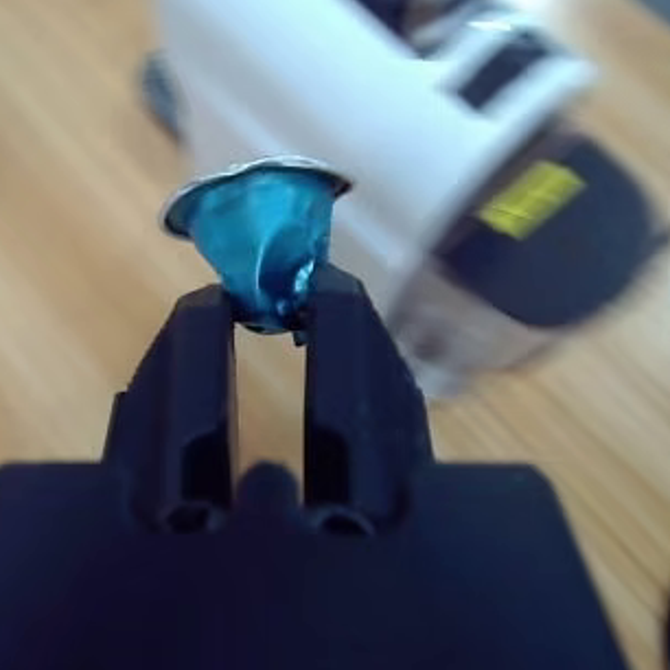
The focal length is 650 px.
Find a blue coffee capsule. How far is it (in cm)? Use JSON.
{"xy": [261, 235], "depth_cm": 11.0}
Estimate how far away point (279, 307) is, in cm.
11.0
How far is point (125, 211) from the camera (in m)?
0.462
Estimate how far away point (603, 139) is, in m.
0.507
